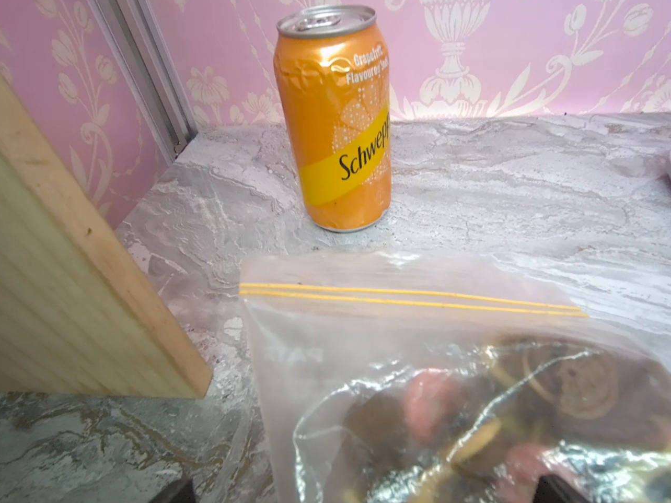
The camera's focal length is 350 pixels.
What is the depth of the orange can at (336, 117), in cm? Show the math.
True size ≈ 6.0 cm
Edges: (284, 120), (389, 116)
Size in pixels = √((389 − 284)² + (120 − 116)²) = 105 px
Distance from the camera = focal length × true size / size in pixels = 350 × 6.0 / 105 = 20.0 cm
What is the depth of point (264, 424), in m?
0.161
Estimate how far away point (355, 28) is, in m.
0.175
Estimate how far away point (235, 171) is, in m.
0.327
